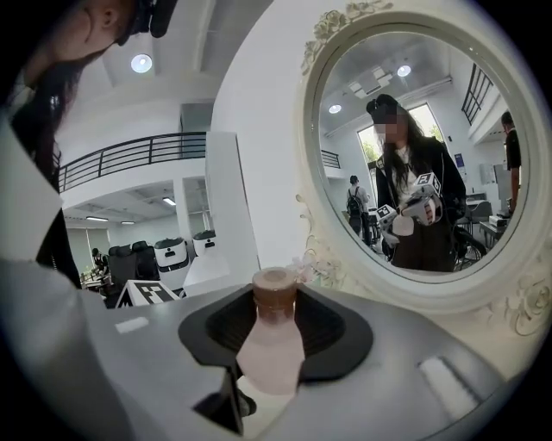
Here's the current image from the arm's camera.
Question: Which has the larger distance to the camera, the surface at (x=327, y=127) or the surface at (x=203, y=260)?
Answer: the surface at (x=203, y=260)

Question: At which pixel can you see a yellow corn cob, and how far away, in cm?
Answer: not in this picture

Question: Length of the straight line joining the surface at (x=234, y=192) and the surface at (x=286, y=213)? No need to be exact.
Answer: 61 cm

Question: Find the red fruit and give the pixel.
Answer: not in view

